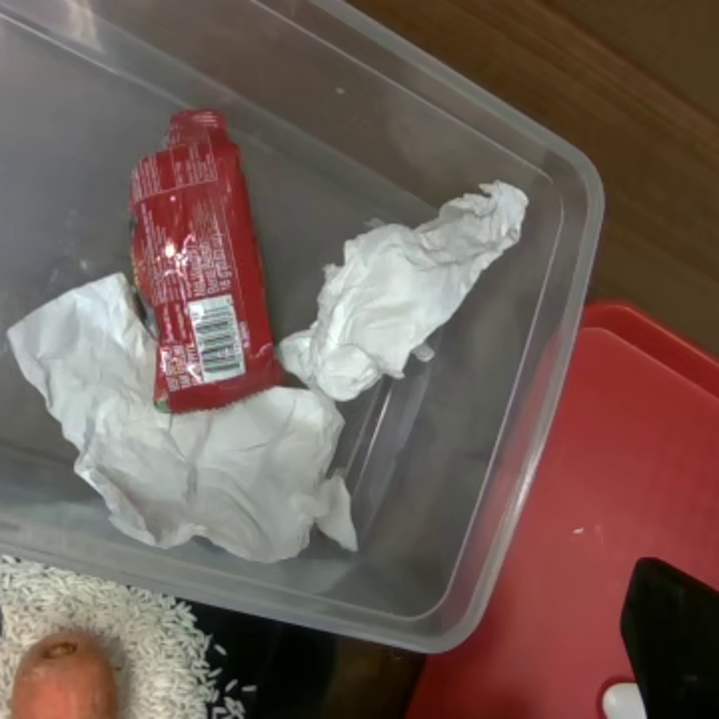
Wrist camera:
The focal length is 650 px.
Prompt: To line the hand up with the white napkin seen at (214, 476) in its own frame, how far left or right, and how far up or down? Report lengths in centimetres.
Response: Left by 4 centimetres, down by 8 centimetres.

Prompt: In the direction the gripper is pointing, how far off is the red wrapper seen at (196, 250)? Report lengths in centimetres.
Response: 17 centimetres.

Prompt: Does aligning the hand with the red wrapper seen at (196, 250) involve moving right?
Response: No.

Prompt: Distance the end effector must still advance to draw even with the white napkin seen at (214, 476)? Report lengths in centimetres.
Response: 14 centimetres.

